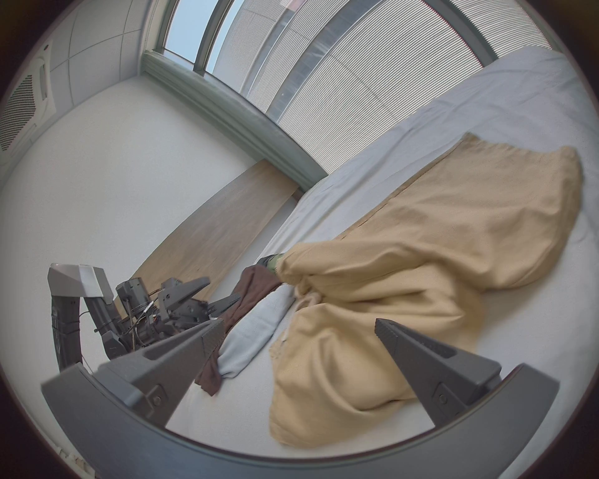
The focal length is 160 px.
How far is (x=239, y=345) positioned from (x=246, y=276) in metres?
0.24

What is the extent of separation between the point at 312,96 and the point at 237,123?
0.61 m

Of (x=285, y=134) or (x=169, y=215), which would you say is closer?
(x=169, y=215)

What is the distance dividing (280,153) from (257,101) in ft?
1.70

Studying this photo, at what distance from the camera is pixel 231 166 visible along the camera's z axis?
45.88 inches

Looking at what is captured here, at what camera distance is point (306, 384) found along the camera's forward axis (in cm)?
11.0

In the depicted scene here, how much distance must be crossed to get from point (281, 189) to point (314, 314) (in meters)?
1.19

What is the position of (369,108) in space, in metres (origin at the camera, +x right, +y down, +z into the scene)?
(0.440, -0.816, 0.791)

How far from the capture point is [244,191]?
1.08 m

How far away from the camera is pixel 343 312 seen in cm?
14.3

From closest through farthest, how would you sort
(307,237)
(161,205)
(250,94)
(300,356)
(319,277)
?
(300,356)
(319,277)
(307,237)
(161,205)
(250,94)

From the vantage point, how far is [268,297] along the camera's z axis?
0.35 m

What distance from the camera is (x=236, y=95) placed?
1.03 m

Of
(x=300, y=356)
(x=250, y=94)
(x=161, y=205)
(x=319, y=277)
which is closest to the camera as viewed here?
(x=300, y=356)

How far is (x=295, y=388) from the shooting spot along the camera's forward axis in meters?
0.11

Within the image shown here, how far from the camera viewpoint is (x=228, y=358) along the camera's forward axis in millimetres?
298

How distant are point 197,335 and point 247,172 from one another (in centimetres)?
126.7

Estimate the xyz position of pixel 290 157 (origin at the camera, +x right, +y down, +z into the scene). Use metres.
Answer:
(-0.063, -0.621, 1.152)

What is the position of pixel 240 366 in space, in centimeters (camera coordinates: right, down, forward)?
(-12.3, 26.4, 27.0)

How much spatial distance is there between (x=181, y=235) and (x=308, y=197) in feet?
2.72

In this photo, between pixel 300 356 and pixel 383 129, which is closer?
pixel 300 356

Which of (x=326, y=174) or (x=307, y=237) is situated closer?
(x=307, y=237)

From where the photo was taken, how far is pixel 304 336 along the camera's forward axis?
155mm
